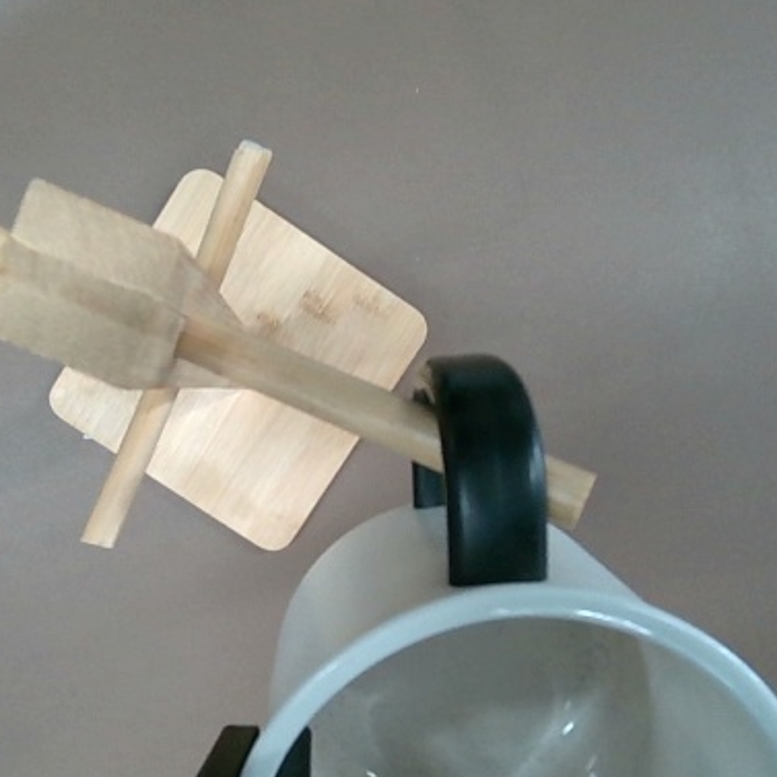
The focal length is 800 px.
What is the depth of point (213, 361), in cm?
16.7
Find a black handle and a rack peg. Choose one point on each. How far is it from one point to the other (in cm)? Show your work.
Black handle: at (493, 468), depth ≈ 12.5 cm
Rack peg: at (301, 386), depth ≈ 16.8 cm
Offset in the image plane ≈ 3.6 cm
Depth offset = 16.8 - 12.5 = 4.3 cm
Straight-line distance = √(offset in the image plane² + depth offset²) = √(3.6² + 4.3²) = 5.6 cm
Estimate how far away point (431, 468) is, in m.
0.174
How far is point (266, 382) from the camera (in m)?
0.169
